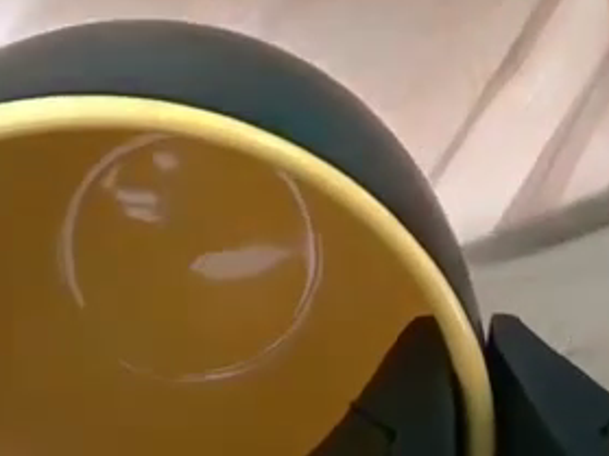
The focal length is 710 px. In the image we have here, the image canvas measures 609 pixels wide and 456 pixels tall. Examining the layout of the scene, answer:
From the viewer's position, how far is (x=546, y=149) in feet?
1.196

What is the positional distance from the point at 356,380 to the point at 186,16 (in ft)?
0.736

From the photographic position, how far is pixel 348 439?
0.067 meters

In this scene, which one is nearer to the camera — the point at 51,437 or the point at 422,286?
the point at 422,286

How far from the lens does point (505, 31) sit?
35.1 centimetres

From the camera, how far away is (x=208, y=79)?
0.084 m

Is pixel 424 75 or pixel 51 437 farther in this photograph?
pixel 424 75

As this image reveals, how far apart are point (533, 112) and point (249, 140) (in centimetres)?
31.7

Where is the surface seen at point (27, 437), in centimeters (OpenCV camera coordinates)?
(-5.0, 3.9, 13.7)

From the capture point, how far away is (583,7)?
360 mm

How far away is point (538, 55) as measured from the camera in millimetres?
357

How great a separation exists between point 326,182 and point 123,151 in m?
0.080

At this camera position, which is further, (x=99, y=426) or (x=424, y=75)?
(x=424, y=75)

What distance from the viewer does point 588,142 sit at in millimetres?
370

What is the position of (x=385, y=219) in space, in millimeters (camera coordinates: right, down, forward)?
(9, -1, 77)

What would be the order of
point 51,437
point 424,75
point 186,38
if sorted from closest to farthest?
point 186,38, point 51,437, point 424,75

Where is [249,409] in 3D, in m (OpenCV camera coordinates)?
(-0.011, 0.038, 0.149)

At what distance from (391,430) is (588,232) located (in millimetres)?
333

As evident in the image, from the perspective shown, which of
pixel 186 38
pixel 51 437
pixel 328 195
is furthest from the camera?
pixel 51 437

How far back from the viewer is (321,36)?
0.331m

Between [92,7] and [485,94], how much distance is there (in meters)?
0.187

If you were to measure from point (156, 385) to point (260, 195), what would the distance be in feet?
0.150

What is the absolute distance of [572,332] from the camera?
37.0 cm
